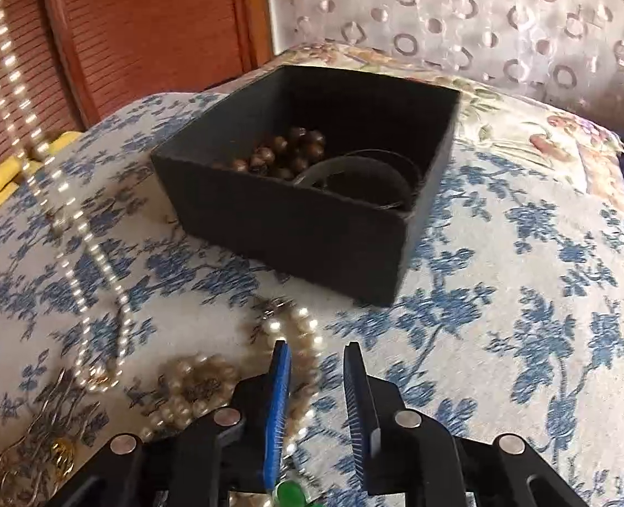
1. If I'm looking through this camera, how far away is the point at <458, 31>?
approximately 57.7 inches
2. What depth would a depth sensor at the camera report for the point at <124, 367>?
approximately 5.4 inches
3. Compute the depth of the point at <184, 99> in camera coordinates.
approximately 13.5 inches
4. What's the range from the camera to the green pendant at pixel <290, 496>?
approximately 3.7 inches
